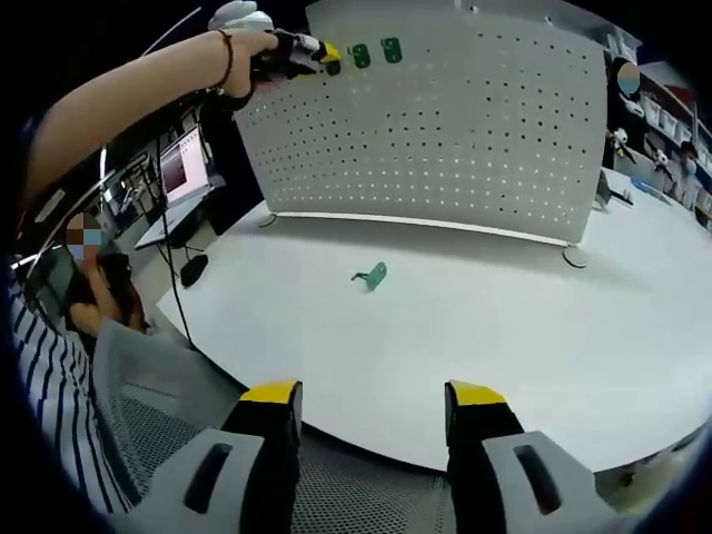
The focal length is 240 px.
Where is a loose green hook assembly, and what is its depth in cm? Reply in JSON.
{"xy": [372, 275], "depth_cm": 32.0}
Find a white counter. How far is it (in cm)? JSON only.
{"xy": [501, 334], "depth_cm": 23.6}
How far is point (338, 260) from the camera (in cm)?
39.1
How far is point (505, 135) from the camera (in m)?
0.254
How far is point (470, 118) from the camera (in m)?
0.262
